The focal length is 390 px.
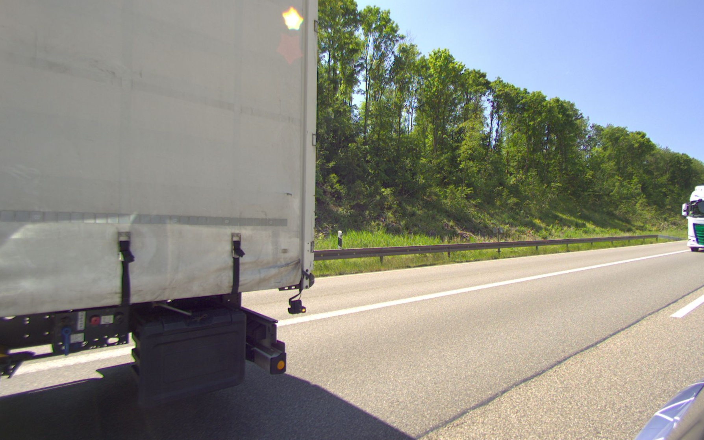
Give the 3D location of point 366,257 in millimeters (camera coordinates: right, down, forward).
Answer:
(515, 1299, 13968)

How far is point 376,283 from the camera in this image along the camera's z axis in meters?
9.92

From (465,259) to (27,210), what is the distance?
16140 mm

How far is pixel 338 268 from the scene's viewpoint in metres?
12.4

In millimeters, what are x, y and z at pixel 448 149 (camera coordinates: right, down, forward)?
(15703, -11072, 63630)

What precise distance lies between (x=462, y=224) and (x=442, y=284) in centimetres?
3533

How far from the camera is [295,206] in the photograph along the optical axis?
32393 mm

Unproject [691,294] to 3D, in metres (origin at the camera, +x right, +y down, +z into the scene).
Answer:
(7.23, 1.53, 8.26)

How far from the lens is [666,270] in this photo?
12.8 meters

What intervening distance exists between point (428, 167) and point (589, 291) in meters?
48.9

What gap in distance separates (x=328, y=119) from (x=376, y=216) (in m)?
33.7

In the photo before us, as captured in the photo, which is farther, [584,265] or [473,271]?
[584,265]

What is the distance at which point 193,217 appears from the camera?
7.72 feet

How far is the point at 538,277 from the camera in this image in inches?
438

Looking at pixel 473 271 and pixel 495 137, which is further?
pixel 495 137

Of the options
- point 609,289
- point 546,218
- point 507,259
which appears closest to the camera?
point 609,289

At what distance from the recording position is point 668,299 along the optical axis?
7.74 m

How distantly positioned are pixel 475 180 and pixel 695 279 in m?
55.3

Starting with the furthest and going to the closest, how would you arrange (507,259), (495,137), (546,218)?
(495,137), (546,218), (507,259)

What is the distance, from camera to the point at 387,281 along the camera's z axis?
33.4 feet

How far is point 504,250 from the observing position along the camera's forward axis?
19715 mm

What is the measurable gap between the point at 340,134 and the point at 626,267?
47.5 feet

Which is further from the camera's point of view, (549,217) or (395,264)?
(549,217)
